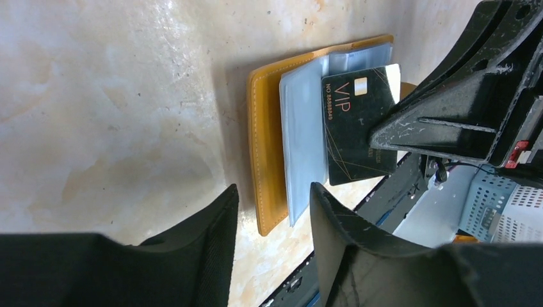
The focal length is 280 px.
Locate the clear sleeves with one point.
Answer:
(301, 141)

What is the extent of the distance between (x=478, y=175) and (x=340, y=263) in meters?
0.790

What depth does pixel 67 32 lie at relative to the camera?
92 millimetres

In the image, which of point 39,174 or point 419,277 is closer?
point 419,277

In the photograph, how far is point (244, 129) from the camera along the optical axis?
0.516 ft

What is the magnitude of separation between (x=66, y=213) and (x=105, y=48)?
0.067 metres

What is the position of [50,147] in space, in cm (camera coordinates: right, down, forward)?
(-8.2, -0.2, 9.9)

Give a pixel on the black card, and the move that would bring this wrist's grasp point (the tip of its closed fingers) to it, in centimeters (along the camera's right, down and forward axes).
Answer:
(351, 127), offset (5.3, -3.8, 4.7)

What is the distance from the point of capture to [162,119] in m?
0.124

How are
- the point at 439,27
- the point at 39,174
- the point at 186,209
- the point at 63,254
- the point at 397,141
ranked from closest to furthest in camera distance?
1. the point at 63,254
2. the point at 39,174
3. the point at 186,209
4. the point at 397,141
5. the point at 439,27

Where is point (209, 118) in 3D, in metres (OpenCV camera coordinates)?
(-0.033, -0.018, 0.140)

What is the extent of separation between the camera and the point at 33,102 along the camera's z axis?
3.62 inches

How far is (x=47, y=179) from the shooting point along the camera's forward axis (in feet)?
0.334

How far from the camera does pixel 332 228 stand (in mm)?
91

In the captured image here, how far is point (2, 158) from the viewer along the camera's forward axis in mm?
92

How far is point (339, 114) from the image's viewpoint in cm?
19.1

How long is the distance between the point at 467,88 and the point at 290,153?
12.5cm

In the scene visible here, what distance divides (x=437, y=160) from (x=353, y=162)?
10.68 inches

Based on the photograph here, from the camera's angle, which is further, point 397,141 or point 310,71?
point 397,141
